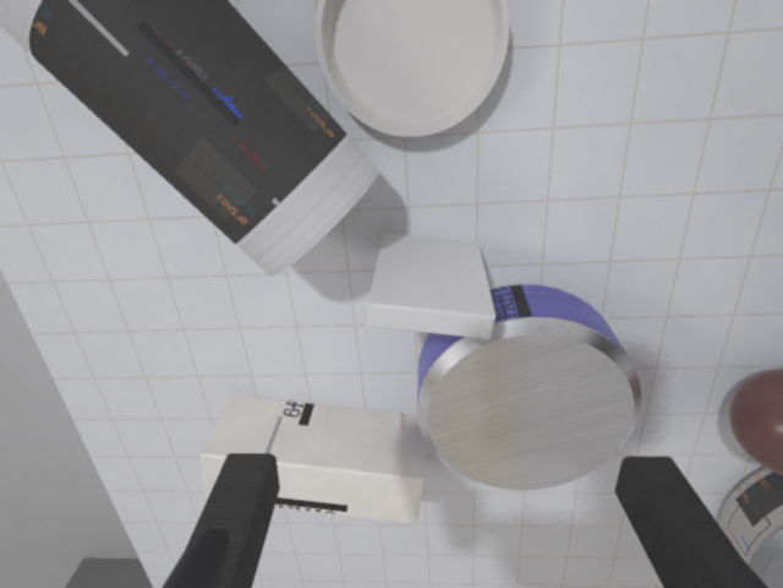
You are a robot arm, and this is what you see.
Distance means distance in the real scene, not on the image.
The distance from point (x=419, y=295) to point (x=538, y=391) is 6.6 cm.
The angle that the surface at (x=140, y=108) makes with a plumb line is 80°.
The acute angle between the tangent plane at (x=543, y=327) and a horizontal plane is 45°.
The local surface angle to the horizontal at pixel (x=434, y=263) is 90°.
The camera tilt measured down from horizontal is 62°.
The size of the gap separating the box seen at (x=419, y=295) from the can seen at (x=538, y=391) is 1.2 cm.
